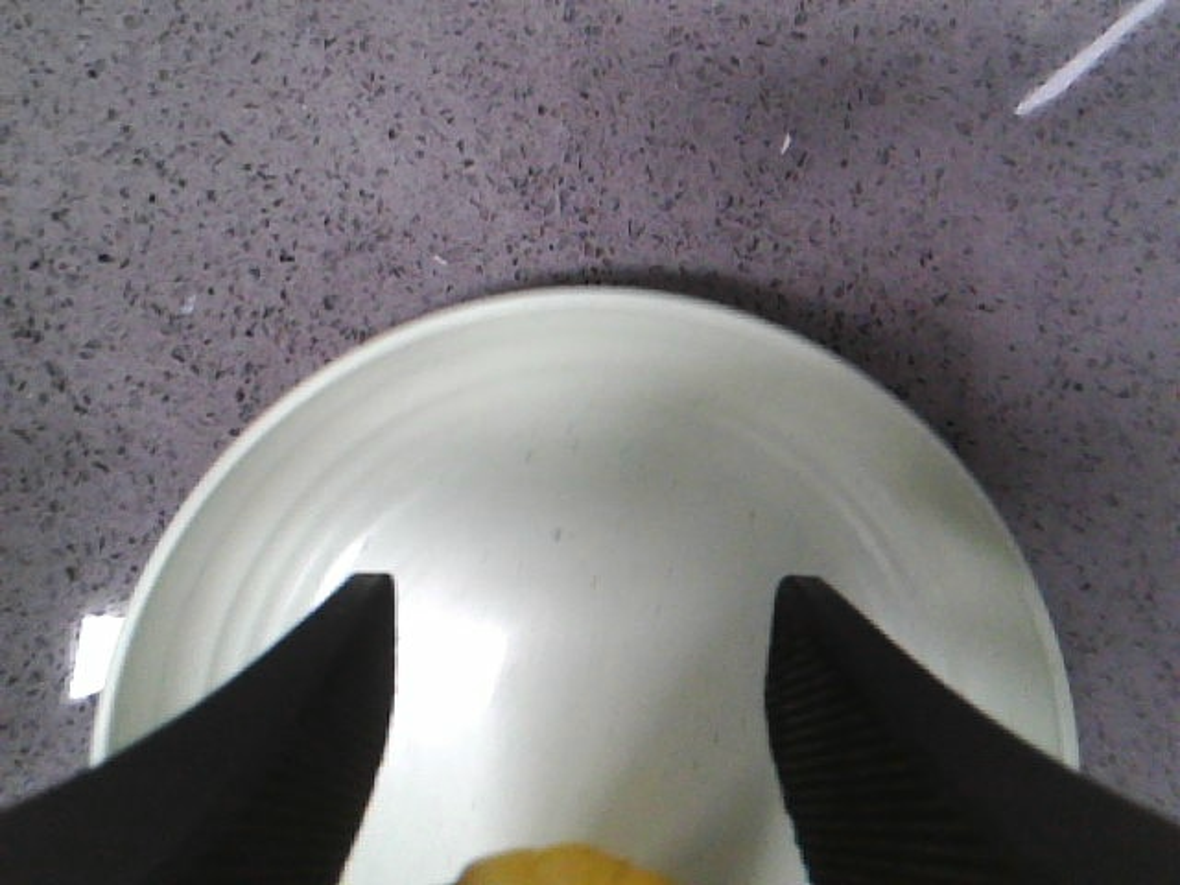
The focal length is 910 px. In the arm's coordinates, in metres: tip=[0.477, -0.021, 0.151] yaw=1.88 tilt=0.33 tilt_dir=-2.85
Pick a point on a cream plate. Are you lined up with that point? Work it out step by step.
Cream plate: at (587, 478)
Spot straight below the gripper: (580, 533)
Error right in the picture ≈ 0.001 m
Error up in the picture ≈ 0.012 m
Picture right, in the arm's axes = (cos(yaw), sin(yaw)) = (cos(1.88), sin(1.88)) = (-0.304, 0.953)
Picture up, in the arm's axes = (-sin(yaw), cos(yaw)) = (-0.953, -0.304)
Move = error right × picture right + error up × picture up = 0.001 × (-0.304, 0.953) + 0.012 × (-0.953, -0.304) = (-0.012, -0.003) m
New position = tip + move = (0.477, -0.021) + (-0.012, -0.003) = (0.465, -0.024) m
Distance to move = √((-0.012)² + (-0.003)²) = 0.012 m
Lined up (within 0.02 m)? 0.012 < 0.02, so yes
